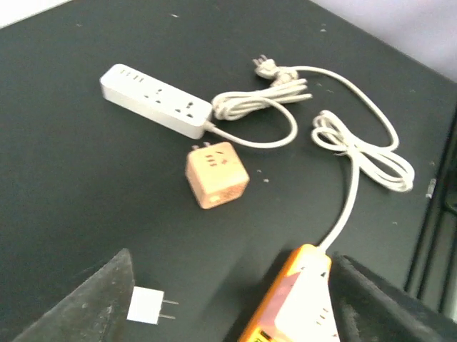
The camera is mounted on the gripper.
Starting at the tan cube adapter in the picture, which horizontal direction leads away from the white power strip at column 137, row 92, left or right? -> right
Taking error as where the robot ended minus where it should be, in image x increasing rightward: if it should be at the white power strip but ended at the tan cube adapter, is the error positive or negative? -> positive
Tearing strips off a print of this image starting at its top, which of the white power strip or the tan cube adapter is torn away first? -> the white power strip
